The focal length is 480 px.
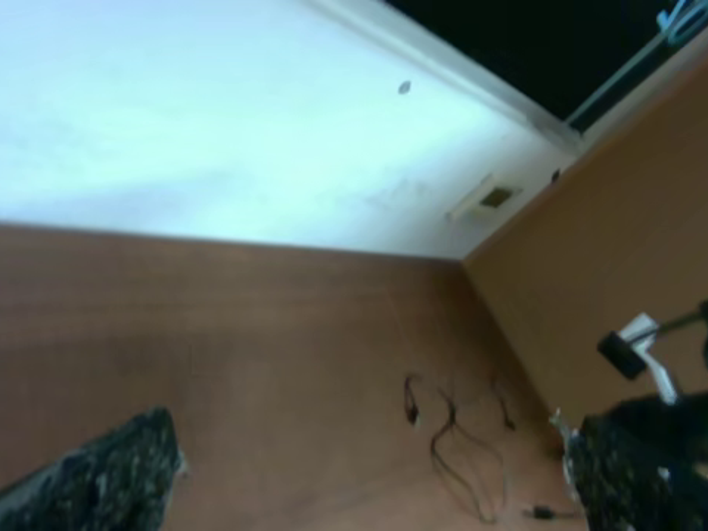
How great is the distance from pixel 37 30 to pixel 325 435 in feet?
1.701

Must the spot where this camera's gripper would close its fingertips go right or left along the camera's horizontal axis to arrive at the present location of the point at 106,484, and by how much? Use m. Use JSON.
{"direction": "left", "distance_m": 0.042}

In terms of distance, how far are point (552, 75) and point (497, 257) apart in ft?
1.458

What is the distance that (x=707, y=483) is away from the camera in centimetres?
6.3

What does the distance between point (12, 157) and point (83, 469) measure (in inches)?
20.85

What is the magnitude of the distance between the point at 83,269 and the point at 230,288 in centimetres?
18.4

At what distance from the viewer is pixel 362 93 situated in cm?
59.9

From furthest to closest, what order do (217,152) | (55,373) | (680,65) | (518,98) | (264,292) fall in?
(680,65) → (518,98) → (264,292) → (217,152) → (55,373)

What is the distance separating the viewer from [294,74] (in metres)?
0.535

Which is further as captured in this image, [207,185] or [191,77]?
[207,185]

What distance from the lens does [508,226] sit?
111.0 cm

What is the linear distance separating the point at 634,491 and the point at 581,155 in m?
1.053

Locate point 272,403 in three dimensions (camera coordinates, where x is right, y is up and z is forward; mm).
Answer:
(-102, -174, 610)

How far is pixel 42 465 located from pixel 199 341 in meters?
0.206

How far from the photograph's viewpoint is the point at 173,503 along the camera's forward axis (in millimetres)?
472

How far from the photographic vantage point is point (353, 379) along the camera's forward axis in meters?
0.719

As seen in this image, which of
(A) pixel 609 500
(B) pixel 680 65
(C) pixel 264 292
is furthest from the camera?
(B) pixel 680 65

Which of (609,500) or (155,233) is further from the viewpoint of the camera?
(155,233)

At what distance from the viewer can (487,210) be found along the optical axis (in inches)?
40.72

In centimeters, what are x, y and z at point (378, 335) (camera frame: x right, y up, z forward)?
(4.3, -12.0, 82.1)

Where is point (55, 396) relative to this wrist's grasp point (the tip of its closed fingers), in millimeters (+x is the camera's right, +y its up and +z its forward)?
(-288, -90, 376)

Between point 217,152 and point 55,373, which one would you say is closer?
point 55,373

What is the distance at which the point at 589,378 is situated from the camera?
3.176ft

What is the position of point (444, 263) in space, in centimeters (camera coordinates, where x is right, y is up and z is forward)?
(22.0, 0.5, 114.2)

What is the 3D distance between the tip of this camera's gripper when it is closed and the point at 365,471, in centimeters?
58.6

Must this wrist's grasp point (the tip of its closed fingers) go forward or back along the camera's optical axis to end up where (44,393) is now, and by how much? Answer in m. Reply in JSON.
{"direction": "forward", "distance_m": 0.373}

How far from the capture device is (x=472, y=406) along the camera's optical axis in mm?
858
